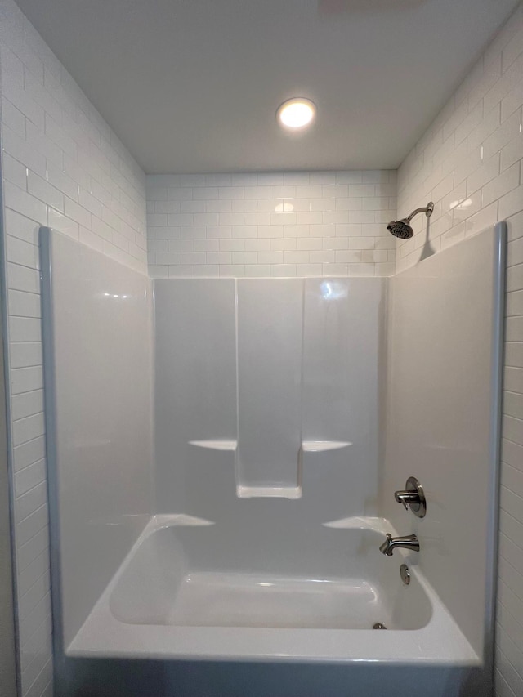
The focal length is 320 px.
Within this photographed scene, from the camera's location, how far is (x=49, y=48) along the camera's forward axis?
101 cm

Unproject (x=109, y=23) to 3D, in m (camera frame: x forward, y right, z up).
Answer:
(0.93, -0.44, 0.94)

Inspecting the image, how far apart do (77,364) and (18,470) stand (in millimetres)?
354

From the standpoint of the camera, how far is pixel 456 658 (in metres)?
1.00

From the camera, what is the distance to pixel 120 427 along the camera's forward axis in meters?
1.42

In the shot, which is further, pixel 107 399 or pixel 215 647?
pixel 107 399

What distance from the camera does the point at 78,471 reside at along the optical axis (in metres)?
1.10

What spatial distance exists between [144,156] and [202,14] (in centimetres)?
86

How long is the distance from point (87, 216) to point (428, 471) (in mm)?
1678

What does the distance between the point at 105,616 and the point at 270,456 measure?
98cm

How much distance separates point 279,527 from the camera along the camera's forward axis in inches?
70.6

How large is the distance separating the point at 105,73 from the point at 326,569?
2.42m

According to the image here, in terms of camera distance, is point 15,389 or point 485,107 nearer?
point 15,389

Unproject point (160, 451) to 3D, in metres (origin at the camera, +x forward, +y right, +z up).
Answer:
(1.83, -0.57, -0.58)

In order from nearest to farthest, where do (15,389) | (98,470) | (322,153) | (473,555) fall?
(15,389), (473,555), (98,470), (322,153)

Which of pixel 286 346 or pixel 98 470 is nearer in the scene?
pixel 98 470

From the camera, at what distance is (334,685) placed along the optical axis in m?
1.01

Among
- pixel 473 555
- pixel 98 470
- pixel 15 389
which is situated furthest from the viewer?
pixel 98 470

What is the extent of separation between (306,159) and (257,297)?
2.48ft

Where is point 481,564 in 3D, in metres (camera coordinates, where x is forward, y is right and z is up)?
(0.99, 0.67, -0.66)

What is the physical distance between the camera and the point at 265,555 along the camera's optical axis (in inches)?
70.7

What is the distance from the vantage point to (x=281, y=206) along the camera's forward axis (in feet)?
6.02

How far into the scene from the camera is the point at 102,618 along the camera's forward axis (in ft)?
3.78
